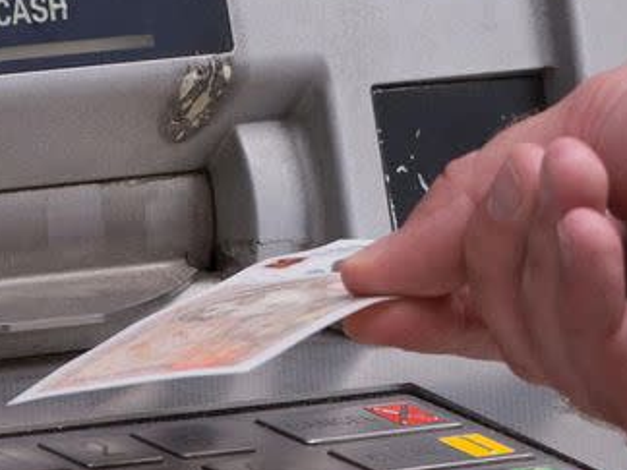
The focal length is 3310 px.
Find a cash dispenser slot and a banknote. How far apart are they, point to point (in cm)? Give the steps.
Cash dispenser slot: pixel (88, 260), depth ~ 82.2 cm
Banknote: pixel (219, 325), depth ~ 73.0 cm
Offset in the image plane ~ 4.7 cm
Depth offset = 82.2 - 73.0 = 9.2 cm
Distance = sqrt(offset in the image plane**2 + depth offset**2) = sqrt(4.7**2 + 9.2**2) = 10.3 cm
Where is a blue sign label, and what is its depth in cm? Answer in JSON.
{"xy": [103, 16], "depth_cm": 81.9}
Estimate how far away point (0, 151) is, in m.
0.813
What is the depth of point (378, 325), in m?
0.743
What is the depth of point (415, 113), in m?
0.848
